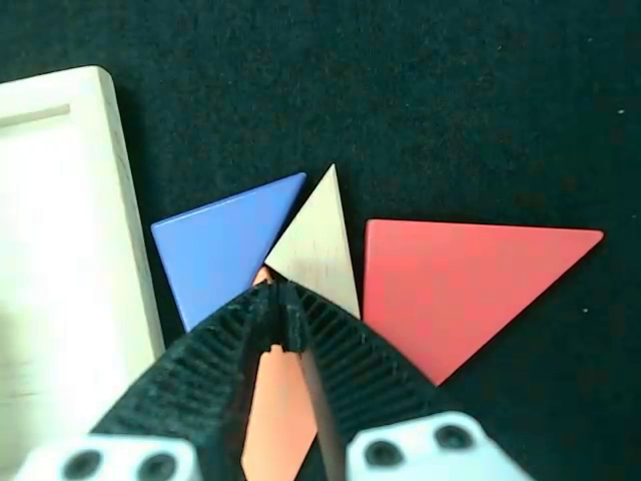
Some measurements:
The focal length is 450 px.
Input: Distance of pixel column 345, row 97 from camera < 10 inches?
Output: Yes
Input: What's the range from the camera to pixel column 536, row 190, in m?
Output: 0.138 metres
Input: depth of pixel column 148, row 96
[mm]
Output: 140 millimetres
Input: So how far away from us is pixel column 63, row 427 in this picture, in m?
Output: 0.139 metres
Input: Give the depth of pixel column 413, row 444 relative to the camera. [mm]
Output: 77 millimetres
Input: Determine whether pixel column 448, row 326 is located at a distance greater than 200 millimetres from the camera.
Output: No
